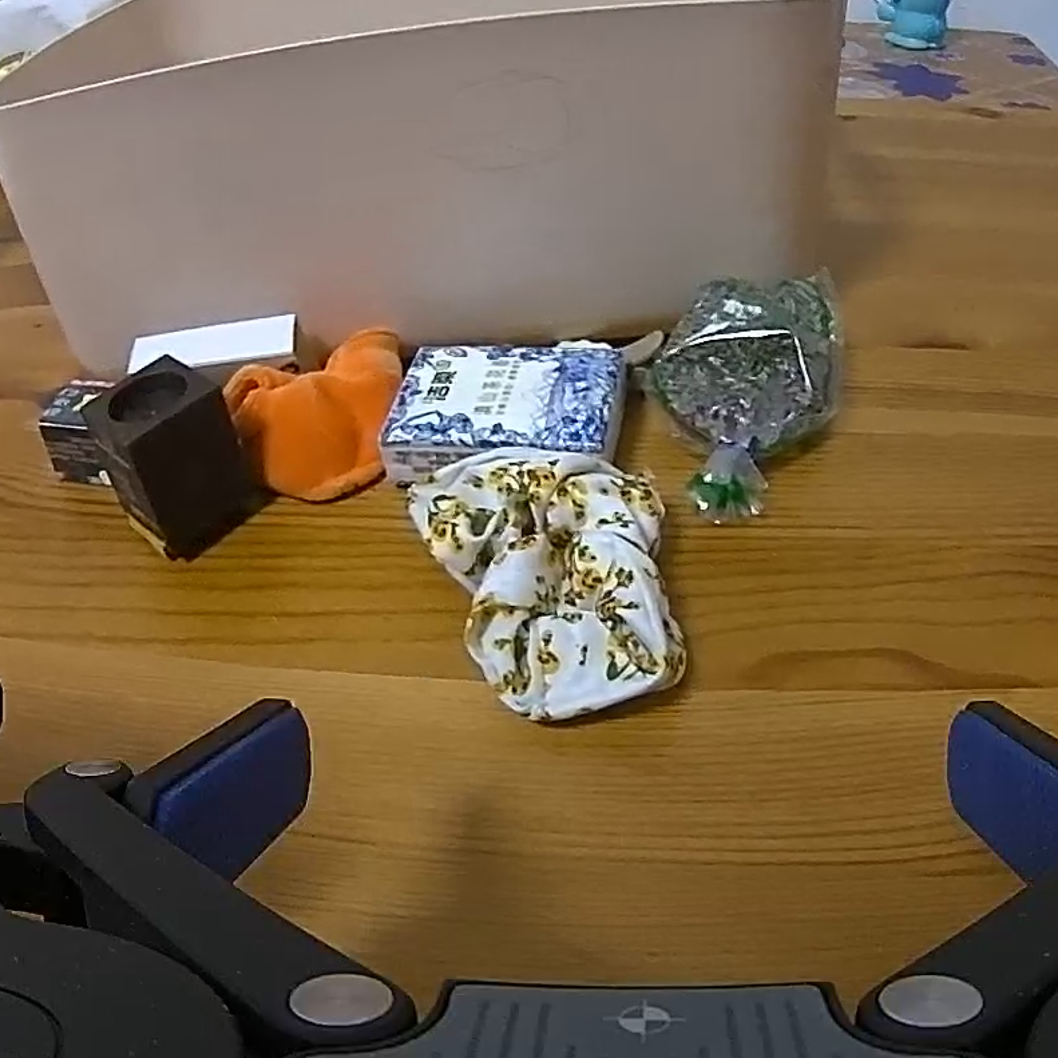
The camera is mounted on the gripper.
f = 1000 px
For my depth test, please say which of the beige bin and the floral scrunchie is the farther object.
the beige bin
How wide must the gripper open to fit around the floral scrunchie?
4.8 centimetres
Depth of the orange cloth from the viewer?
28.3 centimetres
